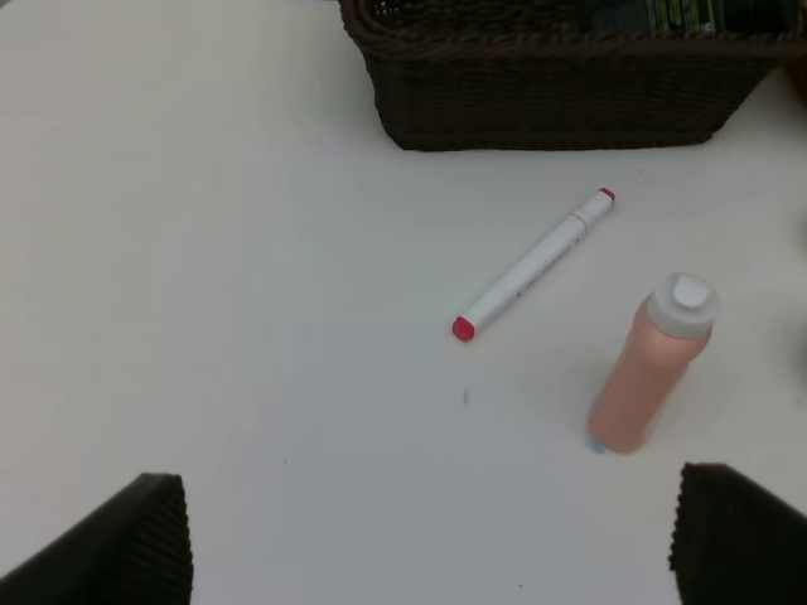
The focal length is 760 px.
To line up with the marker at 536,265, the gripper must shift right.
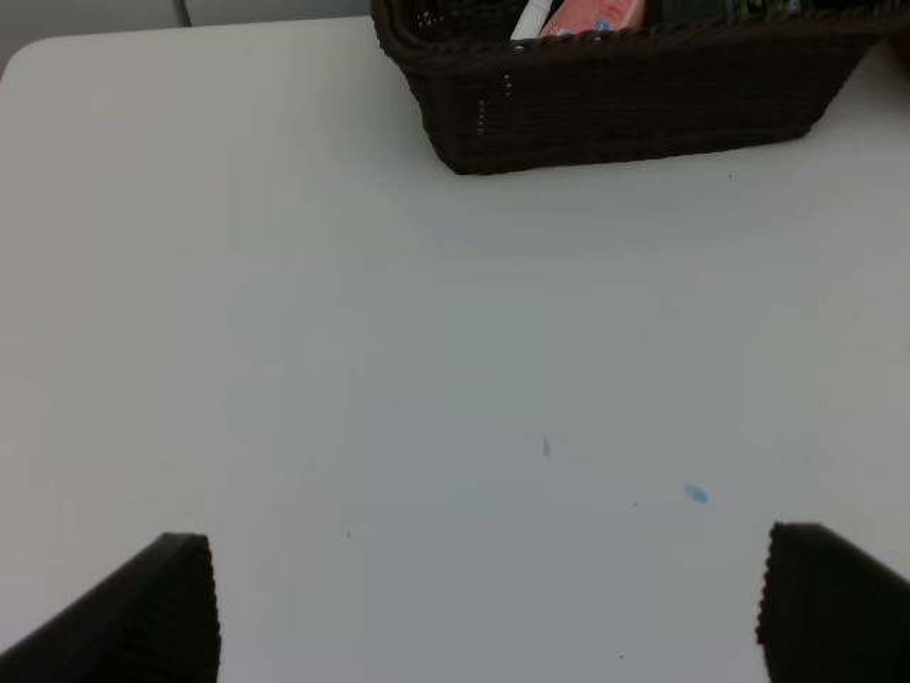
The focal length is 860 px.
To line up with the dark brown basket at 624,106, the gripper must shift right.
